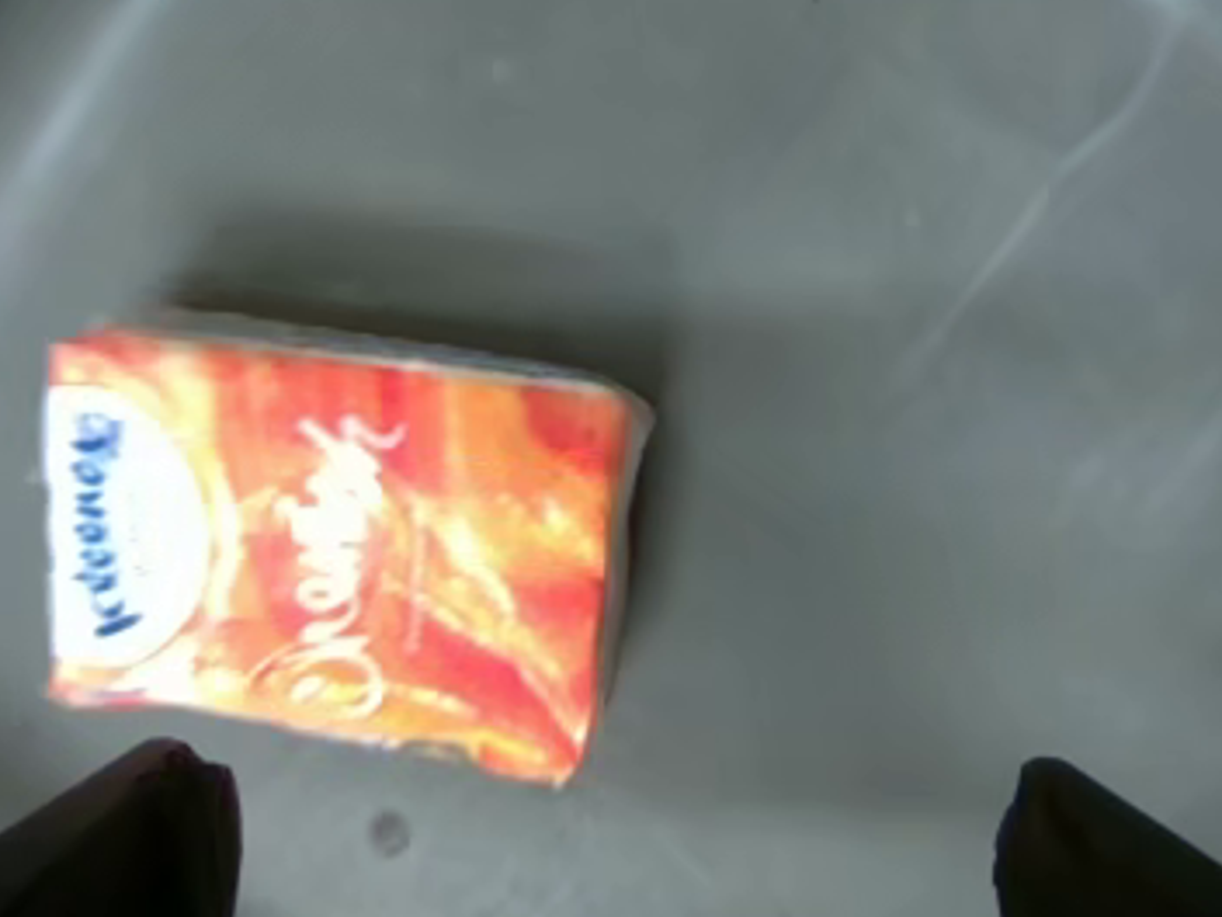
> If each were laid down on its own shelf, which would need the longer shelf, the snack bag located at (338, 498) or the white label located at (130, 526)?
the snack bag
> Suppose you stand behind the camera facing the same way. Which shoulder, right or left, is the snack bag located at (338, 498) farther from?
right
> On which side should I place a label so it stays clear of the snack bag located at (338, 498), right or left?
right
